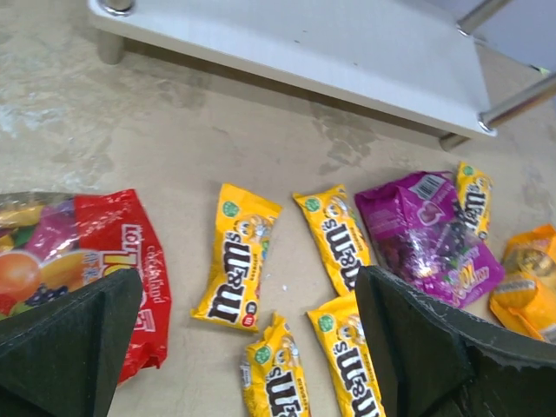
Tell me which of the surface at (2, 25) and the surface at (352, 43) is more distant from the lens.

the surface at (352, 43)

Does the surface at (551, 340) appear closer to the camera than the surface at (438, 356) in this picture?

no

depth of the surface at (180, 238)
(in inches)

13.2 inches

How far off is the surface at (337, 201) from whoever took this picture (inches)?

15.7 inches

What depth does the camera see the surface at (60, 79) at (inches)?

13.0 inches

